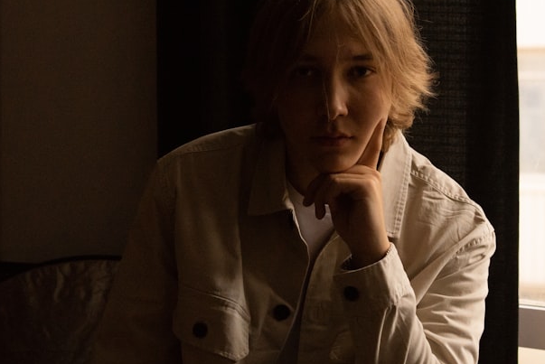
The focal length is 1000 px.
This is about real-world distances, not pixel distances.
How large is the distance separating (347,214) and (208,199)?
258 millimetres

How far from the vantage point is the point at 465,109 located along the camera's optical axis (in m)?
1.93

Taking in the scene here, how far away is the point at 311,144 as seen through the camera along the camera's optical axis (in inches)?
57.5

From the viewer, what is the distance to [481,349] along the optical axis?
190 centimetres

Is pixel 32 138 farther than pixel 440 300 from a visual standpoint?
Yes

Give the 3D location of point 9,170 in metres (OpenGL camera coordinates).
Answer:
(-0.62, 0.03, -2.38)

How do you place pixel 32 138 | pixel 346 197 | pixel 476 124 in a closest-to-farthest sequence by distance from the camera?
pixel 346 197
pixel 476 124
pixel 32 138

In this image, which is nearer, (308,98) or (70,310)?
(308,98)

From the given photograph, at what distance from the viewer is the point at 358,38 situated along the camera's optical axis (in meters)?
1.45

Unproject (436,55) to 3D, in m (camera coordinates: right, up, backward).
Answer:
(0.32, 0.25, -1.94)

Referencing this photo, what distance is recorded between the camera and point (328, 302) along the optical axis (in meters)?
1.50

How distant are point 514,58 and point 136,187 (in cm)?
95

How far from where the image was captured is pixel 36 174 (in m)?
2.39

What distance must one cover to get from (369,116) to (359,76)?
61 mm

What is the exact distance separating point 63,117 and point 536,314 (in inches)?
46.3

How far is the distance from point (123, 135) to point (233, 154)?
82 centimetres

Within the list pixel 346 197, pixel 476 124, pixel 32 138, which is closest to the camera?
pixel 346 197

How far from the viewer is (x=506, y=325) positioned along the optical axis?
1896 mm

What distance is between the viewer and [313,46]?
1.45 m

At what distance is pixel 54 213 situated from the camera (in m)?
2.39

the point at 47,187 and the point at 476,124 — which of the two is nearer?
the point at 476,124

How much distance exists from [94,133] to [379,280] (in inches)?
48.8

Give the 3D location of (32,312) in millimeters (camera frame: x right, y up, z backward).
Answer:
(-491, -268, -2071)
